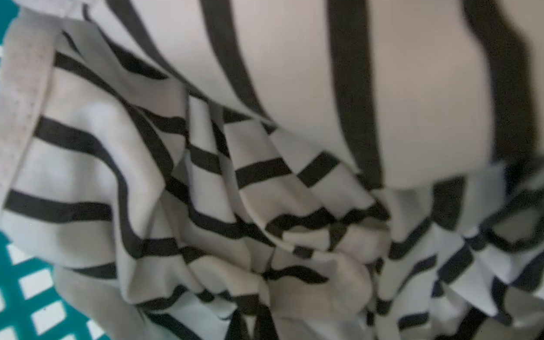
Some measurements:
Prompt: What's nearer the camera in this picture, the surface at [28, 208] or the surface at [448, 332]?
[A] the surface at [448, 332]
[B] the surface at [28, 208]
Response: [B] the surface at [28, 208]

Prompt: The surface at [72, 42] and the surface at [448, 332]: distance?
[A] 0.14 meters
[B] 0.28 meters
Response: [A] 0.14 meters

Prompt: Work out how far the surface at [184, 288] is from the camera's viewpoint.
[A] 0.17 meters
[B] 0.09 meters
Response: [B] 0.09 meters

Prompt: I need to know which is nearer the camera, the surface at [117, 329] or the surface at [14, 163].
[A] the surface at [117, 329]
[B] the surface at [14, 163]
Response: [B] the surface at [14, 163]

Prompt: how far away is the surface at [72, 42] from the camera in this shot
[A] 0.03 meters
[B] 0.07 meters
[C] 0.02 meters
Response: [B] 0.07 meters

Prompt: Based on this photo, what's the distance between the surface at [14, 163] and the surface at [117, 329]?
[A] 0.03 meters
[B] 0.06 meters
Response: [B] 0.06 meters

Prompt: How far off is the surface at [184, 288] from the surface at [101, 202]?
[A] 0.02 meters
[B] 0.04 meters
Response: [B] 0.04 meters

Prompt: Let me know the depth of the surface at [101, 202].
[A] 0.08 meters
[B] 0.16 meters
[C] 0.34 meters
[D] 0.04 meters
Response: [A] 0.08 meters

